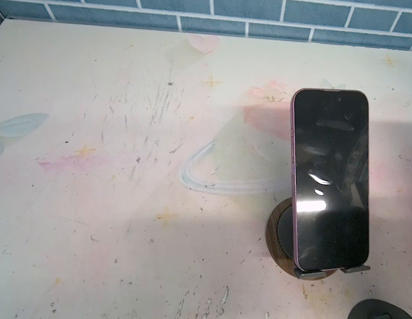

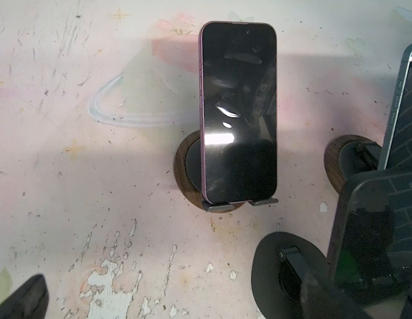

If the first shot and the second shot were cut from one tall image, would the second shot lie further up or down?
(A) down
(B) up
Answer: A
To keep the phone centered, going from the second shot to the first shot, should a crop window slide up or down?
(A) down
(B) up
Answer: A
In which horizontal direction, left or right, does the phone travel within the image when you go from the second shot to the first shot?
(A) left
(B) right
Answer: B
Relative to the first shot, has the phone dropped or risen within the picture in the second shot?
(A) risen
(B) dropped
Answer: A
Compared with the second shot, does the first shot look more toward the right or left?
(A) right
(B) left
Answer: B
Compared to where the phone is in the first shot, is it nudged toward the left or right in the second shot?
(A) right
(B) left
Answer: B
